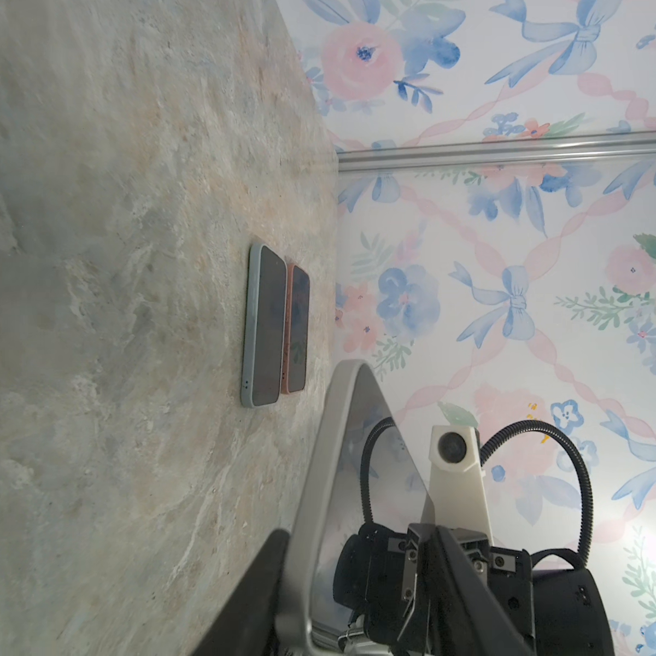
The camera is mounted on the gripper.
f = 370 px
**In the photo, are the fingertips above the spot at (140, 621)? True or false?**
True.

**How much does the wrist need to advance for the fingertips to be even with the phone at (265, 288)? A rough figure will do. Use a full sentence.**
Along where the gripper points, the separation between its tips and the phone at (265, 288) is 29 cm.

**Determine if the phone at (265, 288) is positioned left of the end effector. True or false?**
true

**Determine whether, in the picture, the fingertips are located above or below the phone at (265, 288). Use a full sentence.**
The fingertips appear below the phone at (265, 288) in the picture.

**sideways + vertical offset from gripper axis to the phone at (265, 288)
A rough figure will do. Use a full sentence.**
It's 9 cm left and 4 cm down in the gripper's frame.

